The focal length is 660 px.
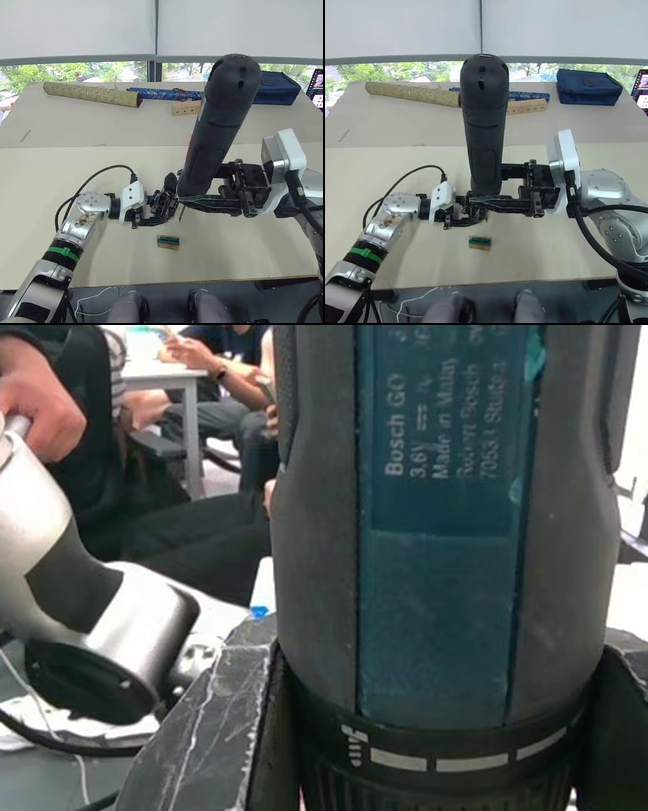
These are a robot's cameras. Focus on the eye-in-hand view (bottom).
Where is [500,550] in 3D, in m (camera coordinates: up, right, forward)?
(0.002, 0.017, 0.060)

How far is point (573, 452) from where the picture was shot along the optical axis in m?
0.058

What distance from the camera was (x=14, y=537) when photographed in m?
0.276

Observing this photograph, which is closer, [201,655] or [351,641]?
[351,641]

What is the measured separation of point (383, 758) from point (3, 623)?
27.0cm

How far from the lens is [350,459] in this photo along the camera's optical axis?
2.41 inches

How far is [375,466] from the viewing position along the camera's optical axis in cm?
6.0

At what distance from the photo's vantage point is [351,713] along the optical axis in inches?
2.78

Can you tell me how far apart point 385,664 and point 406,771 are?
1.4 centimetres

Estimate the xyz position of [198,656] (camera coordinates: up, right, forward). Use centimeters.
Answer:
(-4.3, -5.9, 31.9)

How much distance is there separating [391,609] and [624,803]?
35 millimetres

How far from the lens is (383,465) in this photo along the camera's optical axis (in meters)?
0.060

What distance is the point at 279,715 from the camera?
72 mm

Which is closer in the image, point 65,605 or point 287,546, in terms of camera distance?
point 287,546

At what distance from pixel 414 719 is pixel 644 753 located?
0.080 ft

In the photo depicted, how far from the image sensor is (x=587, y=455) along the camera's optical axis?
0.193ft

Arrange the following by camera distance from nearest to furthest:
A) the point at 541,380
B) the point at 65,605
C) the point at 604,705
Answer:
the point at 541,380 < the point at 604,705 < the point at 65,605

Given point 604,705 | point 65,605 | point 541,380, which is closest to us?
point 541,380

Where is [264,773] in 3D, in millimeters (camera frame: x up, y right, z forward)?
(-20, -6, 63)

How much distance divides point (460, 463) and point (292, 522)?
1.9 cm

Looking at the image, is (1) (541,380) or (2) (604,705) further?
(2) (604,705)

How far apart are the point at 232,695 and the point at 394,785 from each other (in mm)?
21

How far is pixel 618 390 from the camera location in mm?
59
